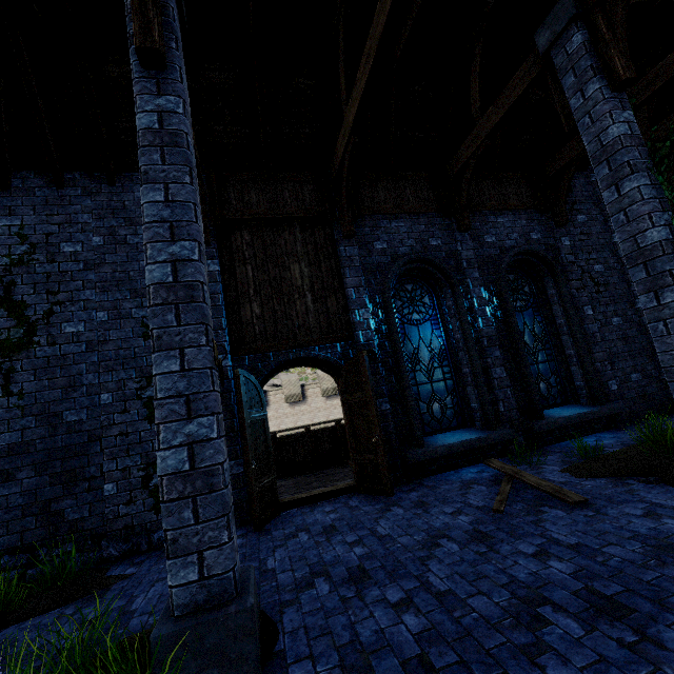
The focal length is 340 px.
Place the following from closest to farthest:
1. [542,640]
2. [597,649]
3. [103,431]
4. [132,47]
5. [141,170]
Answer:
[597,649] < [542,640] < [141,170] < [132,47] < [103,431]

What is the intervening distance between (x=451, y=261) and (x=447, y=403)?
339cm

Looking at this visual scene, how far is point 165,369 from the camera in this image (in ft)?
9.18

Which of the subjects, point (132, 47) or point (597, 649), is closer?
point (597, 649)

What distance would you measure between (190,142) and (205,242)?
3.42 m

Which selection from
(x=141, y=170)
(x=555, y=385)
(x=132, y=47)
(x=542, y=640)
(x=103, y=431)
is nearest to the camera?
(x=542, y=640)

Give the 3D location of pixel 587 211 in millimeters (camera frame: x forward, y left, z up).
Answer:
(9570, -7103, 3574)

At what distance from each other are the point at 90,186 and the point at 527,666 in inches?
357

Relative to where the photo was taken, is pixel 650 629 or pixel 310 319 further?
pixel 310 319

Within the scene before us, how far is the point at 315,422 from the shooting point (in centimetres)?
2689

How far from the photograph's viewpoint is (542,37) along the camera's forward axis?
5.38 meters

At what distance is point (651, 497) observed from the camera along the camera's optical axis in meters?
4.13

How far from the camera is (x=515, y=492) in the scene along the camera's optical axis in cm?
512

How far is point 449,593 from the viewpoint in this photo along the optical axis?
2980mm

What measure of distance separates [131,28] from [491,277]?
7.83 m

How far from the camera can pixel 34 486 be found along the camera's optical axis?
539cm

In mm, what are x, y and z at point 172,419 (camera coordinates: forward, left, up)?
(2717, 1329, -666)

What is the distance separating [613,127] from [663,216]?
142 centimetres

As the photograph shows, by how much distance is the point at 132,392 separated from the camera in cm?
599

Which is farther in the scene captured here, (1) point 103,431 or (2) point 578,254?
(2) point 578,254

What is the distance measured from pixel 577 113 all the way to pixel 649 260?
2512mm

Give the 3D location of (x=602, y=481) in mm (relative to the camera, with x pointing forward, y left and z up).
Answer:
(4914, -3878, -2112)

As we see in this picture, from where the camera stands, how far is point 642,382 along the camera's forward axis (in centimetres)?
864
